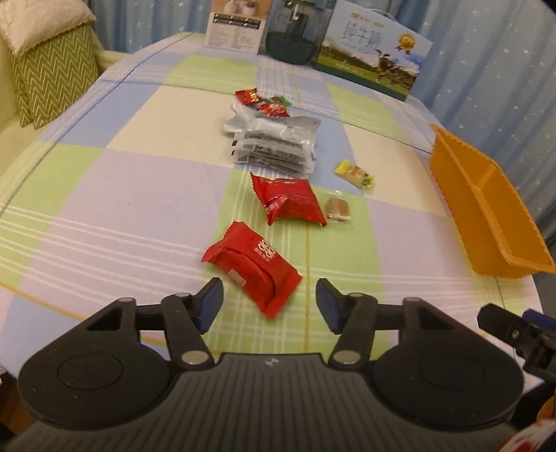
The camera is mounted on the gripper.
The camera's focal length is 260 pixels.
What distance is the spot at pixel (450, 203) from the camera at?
Approximately 316 mm

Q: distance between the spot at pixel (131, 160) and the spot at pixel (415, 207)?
Approximately 335 mm

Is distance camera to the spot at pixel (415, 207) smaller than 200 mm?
No

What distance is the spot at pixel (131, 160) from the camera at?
Approximately 231 mm

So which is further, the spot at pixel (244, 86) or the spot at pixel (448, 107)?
The spot at pixel (448, 107)

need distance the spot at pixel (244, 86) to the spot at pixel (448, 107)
Approximately 768 mm

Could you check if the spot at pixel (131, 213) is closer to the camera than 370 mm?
Yes

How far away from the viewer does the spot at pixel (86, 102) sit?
Approximately 279 mm

